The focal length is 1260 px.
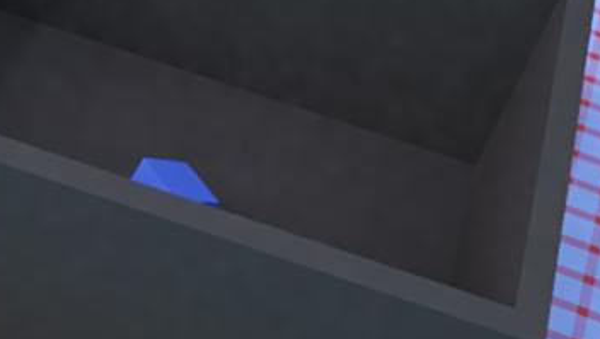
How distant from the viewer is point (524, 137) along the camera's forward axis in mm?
505

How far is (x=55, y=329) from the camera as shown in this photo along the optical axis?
0.458 meters

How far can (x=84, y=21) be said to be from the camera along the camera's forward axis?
0.606 m

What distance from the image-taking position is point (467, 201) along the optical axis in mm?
596

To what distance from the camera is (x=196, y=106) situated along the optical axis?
60.0 centimetres

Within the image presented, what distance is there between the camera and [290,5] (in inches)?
22.52

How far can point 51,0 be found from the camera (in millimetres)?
602
